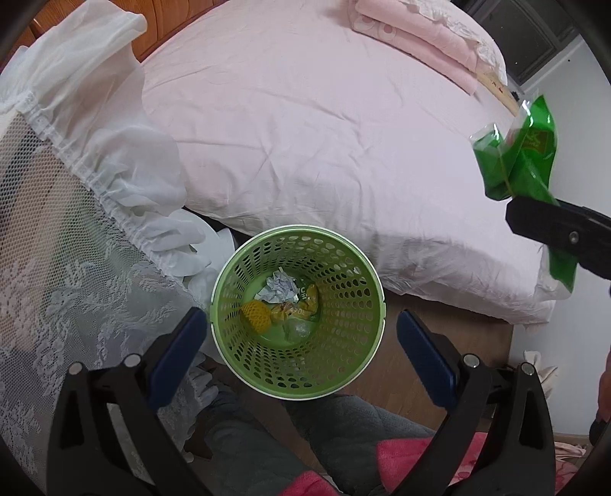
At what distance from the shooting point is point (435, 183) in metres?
0.458

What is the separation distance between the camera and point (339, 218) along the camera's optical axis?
1.322 feet

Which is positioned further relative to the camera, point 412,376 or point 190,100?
point 412,376

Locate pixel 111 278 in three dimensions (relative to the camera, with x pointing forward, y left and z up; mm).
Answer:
(149, 162, -26)

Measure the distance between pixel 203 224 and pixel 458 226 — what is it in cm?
53.9

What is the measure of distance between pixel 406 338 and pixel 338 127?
0.448m

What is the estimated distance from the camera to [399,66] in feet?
1.896

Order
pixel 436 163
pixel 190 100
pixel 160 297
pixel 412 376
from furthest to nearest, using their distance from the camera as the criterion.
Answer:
1. pixel 412 376
2. pixel 436 163
3. pixel 190 100
4. pixel 160 297

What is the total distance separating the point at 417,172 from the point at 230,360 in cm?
50.2

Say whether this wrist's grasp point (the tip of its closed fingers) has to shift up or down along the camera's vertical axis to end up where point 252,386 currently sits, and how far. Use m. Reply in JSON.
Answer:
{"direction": "down", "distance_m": 0.151}

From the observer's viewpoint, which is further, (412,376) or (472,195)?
(412,376)

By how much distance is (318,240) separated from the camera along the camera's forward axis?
0.367 metres

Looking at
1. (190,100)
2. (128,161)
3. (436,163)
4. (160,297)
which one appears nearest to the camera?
(128,161)

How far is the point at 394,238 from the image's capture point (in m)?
0.409

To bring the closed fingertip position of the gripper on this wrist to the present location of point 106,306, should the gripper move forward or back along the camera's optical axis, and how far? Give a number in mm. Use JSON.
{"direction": "forward", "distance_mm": 21}

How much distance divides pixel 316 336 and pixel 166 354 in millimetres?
478

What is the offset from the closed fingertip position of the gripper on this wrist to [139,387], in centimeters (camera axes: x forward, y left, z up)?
(-7.8, 5.2, -1.0)

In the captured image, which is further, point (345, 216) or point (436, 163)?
point (436, 163)

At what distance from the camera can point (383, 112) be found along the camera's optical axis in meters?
0.482

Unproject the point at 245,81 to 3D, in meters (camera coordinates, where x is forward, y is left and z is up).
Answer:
(0.418, 0.126, 0.373)

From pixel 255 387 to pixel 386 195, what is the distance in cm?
39.0

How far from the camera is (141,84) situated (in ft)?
0.379

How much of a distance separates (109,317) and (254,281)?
1.279 feet

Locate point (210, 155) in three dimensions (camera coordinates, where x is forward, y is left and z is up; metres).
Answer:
(0.371, 0.162, 0.165)

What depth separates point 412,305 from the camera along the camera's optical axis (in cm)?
87.5

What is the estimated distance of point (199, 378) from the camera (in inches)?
20.83

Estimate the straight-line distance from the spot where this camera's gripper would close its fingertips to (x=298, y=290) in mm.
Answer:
435
